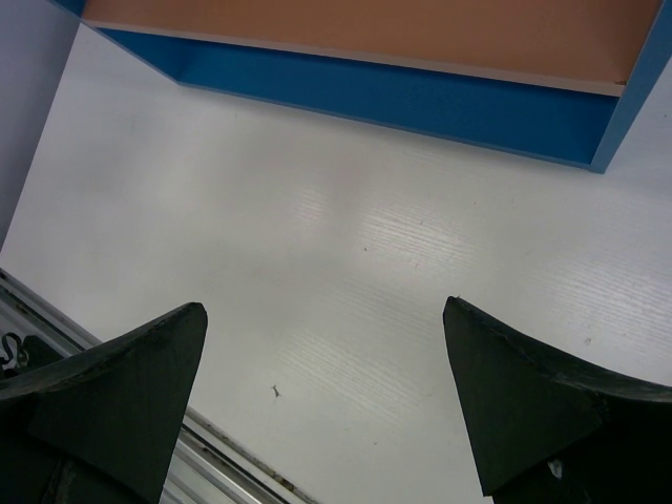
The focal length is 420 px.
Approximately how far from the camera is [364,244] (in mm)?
403

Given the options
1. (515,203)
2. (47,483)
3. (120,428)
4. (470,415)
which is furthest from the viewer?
(515,203)

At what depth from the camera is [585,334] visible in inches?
12.46

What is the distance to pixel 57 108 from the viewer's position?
0.651 meters

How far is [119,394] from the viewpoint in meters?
0.090

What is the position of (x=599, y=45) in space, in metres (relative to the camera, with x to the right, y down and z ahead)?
(0.135, -0.108, 0.212)

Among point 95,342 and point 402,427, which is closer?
point 402,427

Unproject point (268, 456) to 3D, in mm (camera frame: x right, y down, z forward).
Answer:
(-71, 204, 418)

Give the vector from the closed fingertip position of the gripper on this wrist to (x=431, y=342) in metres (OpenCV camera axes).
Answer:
(0.087, 0.058, 0.215)

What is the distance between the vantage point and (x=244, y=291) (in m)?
0.455

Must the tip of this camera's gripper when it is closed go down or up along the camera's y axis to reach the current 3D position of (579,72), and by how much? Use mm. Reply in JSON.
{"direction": "up", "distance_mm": 114}

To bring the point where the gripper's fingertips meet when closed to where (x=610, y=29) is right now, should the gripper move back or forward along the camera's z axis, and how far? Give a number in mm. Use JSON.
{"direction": "forward", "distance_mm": 61}

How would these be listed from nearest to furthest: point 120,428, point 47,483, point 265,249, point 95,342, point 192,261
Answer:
1. point 47,483
2. point 120,428
3. point 265,249
4. point 192,261
5. point 95,342

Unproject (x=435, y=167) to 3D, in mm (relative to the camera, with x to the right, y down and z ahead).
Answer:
(90, -81, 383)

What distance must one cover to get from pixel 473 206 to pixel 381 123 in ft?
0.400

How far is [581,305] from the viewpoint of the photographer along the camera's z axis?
320mm

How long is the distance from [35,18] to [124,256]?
41.9cm

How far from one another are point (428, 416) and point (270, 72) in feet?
1.289

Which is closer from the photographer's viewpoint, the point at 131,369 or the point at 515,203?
the point at 131,369

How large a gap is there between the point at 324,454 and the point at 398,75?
1.217ft

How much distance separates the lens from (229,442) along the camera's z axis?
0.439 m

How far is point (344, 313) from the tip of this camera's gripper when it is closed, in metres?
0.256

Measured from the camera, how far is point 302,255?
1.409 ft

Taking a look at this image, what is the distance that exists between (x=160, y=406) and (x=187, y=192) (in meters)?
0.437

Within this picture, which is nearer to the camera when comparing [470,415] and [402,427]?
[470,415]

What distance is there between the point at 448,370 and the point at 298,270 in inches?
6.91

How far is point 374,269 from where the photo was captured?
0.395 meters
